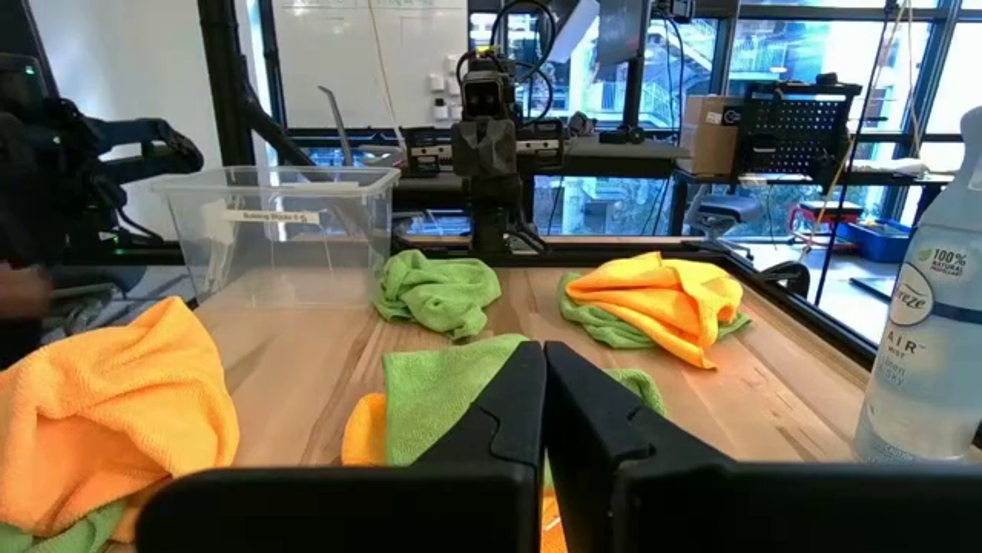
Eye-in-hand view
Answer with one object name: which is closer to the gripper's fingertips, the orange cloth at (x=669, y=297) or the green towel at (x=103, y=516)? -> the green towel
For the orange microfiber towel at (x=117, y=412) to end up horizontally centred in the image, which way sideways does it need to move? -> right
The orange cloth at (x=669, y=297) is fixed. To meet it, should the orange microfiber towel at (x=117, y=412) go farther from the camera or closer to the camera? Reply with one of those two words. -> farther
Direction in the image for moving the orange microfiber towel at (x=117, y=412) to the orange cloth at (x=669, y=297)? Answer up or down. -> up
